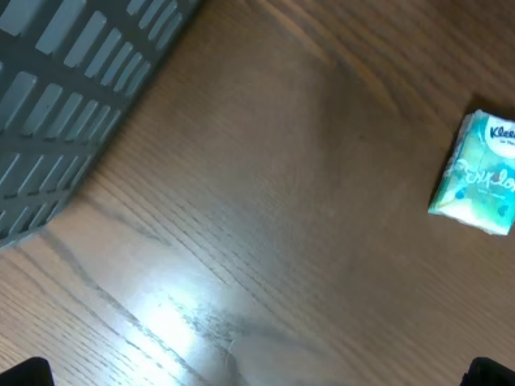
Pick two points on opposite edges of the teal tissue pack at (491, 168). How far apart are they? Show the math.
Physical size ~ 7.3 cm
Opposite edges: (470, 224), (510, 121)
Apparent size = sqrt((510 - 470)**2 + (224 - 121)**2) = 110 px
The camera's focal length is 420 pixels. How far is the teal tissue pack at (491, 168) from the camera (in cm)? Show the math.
Distance from the camera = focal length * physical size / apparent size = 420 * 7.3 / 110 = 27.9 cm
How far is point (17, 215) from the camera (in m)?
0.25
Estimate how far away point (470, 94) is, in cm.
30.7
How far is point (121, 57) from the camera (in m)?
0.24
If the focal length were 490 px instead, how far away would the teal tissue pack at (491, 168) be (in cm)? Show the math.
Distance from the camera = focal length * physical size / apparent size = 490 * 7.3 / 110 = 32.5 cm
